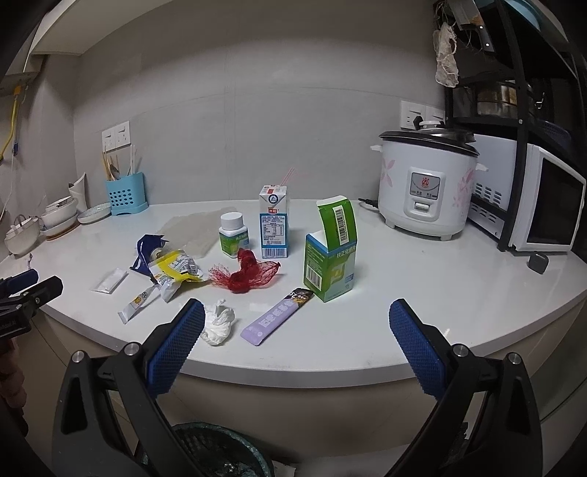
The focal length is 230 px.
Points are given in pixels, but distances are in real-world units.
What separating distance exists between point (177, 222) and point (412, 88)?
769 millimetres

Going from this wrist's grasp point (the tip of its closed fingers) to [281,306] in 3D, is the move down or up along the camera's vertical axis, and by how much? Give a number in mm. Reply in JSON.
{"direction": "down", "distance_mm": 42}

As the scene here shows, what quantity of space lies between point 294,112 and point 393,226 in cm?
40.3

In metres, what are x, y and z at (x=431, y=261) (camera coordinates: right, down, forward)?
(0.234, 0.039, 0.351)

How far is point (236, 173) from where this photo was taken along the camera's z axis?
642 millimetres

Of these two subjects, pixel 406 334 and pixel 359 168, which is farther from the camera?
pixel 359 168

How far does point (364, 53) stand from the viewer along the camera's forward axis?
46.9 centimetres

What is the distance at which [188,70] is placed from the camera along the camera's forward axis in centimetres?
49.1

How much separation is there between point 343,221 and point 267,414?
1.010ft

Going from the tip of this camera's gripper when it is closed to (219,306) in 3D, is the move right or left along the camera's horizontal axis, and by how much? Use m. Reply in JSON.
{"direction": "left", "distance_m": 0.091}

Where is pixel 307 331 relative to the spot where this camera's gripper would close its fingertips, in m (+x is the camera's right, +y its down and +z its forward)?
(0.008, 0.063, 0.099)

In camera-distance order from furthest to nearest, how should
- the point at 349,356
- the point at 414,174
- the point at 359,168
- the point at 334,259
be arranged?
1. the point at 359,168
2. the point at 414,174
3. the point at 334,259
4. the point at 349,356

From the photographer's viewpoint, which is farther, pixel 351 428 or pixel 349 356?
pixel 351 428

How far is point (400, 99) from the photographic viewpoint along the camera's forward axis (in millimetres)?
525

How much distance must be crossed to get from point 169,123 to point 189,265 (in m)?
0.550

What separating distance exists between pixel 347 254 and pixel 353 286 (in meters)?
0.065

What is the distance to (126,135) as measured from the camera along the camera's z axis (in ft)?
1.858

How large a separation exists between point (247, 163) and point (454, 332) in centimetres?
63.5

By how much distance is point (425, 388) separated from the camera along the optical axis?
6.1cm

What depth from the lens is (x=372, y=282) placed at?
30.4 cm

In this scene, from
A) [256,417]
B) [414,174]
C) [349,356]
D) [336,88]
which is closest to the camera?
[349,356]

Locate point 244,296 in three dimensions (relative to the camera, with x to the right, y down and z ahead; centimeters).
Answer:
(-7.0, 7.4, 28.1)

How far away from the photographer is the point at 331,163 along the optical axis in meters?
0.623

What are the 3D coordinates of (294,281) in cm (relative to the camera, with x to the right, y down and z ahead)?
(-0.6, 5.8, 31.3)

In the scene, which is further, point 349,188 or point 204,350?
point 349,188

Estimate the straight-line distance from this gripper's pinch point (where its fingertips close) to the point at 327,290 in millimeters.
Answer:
139

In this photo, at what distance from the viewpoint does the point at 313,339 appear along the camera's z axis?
0.218 meters
